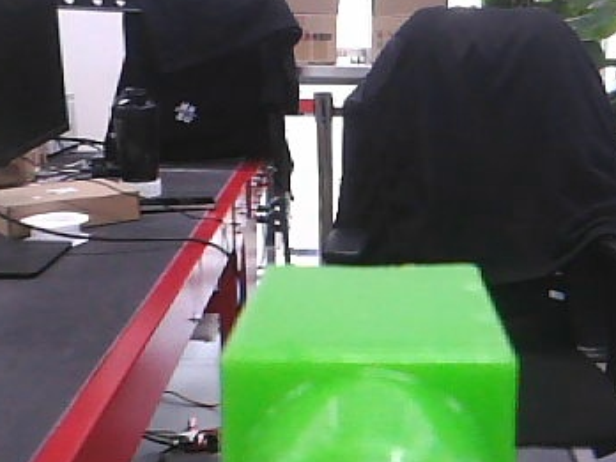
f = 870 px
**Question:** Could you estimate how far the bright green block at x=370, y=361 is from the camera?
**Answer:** Somewhere near 8.8 centimeters.

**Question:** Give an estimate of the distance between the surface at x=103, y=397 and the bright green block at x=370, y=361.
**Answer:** Looks like 84.1 centimeters.

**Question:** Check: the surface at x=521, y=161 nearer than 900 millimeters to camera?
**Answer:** No

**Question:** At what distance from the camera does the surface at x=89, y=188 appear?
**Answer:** Somewhere near 159.2 centimeters.

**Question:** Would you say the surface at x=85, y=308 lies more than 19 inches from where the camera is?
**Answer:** Yes

